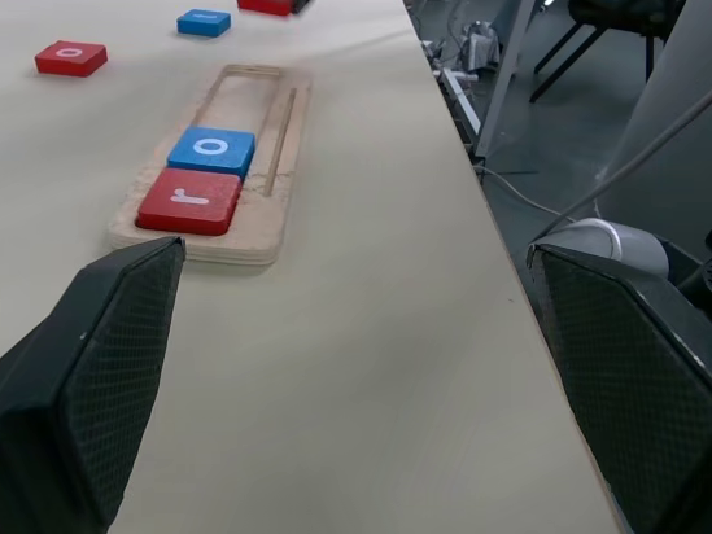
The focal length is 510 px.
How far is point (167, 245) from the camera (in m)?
0.097
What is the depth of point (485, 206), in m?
0.204
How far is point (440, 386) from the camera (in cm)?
13.2
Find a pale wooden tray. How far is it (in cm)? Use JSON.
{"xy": [261, 100], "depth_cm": 26.2}
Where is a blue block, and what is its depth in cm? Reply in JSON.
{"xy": [214, 150], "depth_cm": 20.4}
